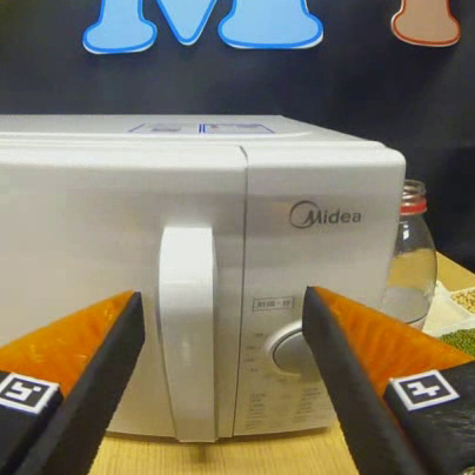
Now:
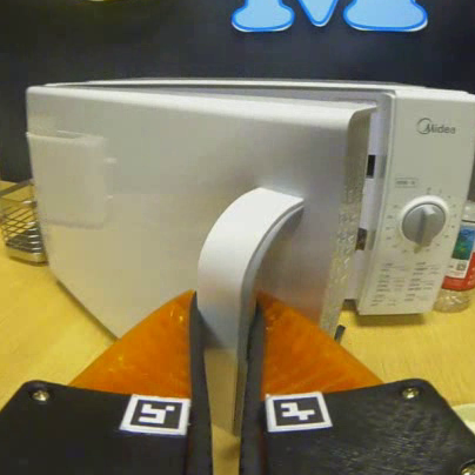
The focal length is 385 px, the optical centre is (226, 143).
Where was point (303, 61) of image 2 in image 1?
[166, 89]
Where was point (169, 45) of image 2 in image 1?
[10, 70]
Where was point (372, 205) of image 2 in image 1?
[224, 328]
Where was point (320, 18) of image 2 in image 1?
[188, 34]
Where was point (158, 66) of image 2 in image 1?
out of view
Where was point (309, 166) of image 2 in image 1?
moved
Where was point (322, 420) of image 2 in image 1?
on the gripper
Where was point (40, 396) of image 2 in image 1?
on the gripper
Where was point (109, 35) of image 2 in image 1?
out of view
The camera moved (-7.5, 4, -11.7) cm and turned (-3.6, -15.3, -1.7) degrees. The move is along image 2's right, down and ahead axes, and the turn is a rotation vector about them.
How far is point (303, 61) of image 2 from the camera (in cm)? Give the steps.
In image 1: (166, 89)
Lens distortion: too large to triangulate
Depth by eye ≈ 63.7 cm
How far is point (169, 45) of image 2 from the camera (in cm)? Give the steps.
In image 1: (10, 70)
Lens distortion: too large to triangulate
Depth by eye ≈ 69.2 cm
